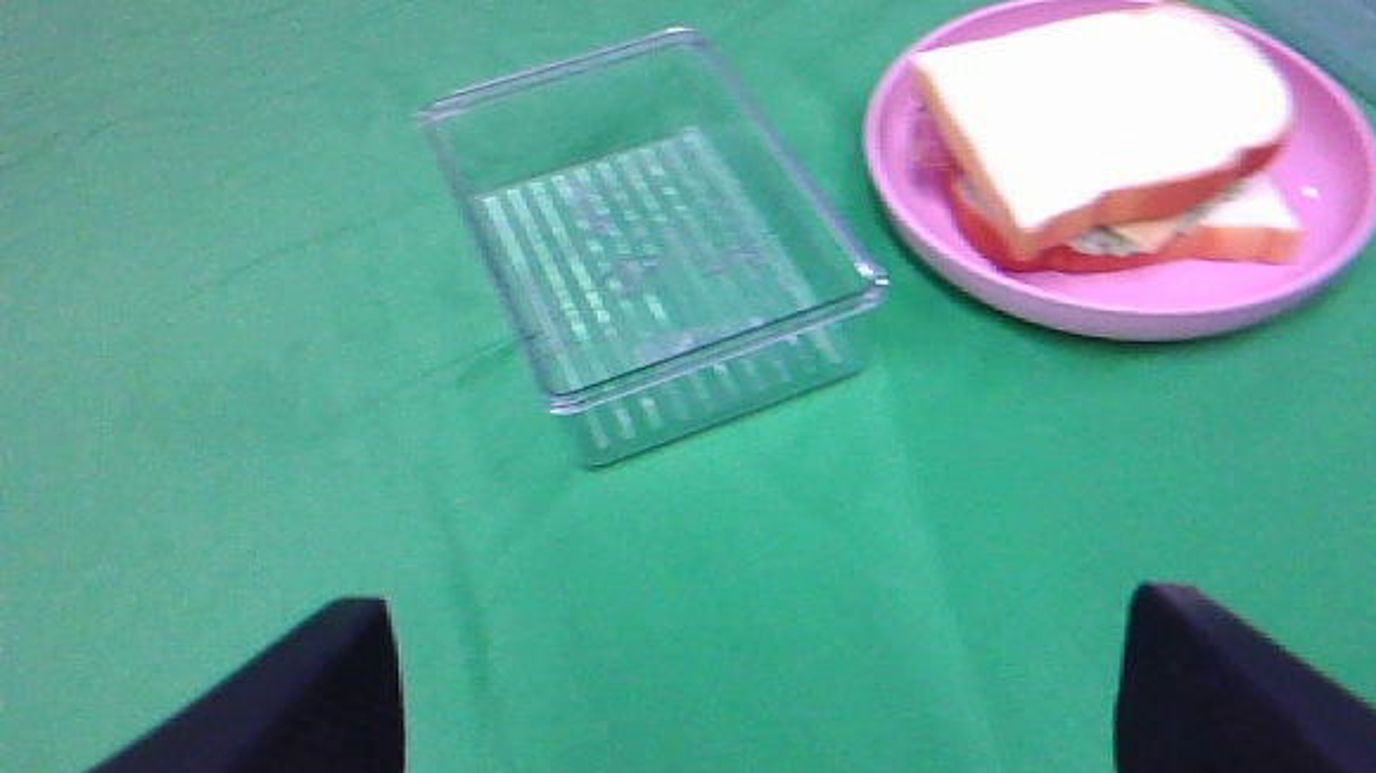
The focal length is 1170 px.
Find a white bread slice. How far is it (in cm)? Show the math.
Pixel: (1083, 122)
Opposite edges: (956, 162), (1271, 64)
Span in the image = sqrt((1271 - 956)^2 + (162 - 64)^2) = 330 px
Actual span ≈ 13.7 cm
Distance from the camera = focal length * actual span / span in the image = 1170 * 13.7 / 330 = 48.6 cm
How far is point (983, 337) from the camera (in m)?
0.475
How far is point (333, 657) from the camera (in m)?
0.102
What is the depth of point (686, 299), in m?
0.494
